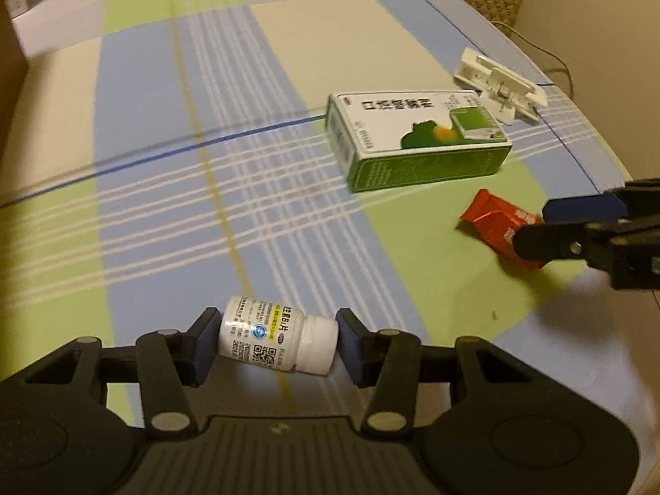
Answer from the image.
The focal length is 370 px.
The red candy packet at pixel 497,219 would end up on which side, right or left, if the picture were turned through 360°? Right
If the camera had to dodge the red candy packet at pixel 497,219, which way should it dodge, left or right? Left
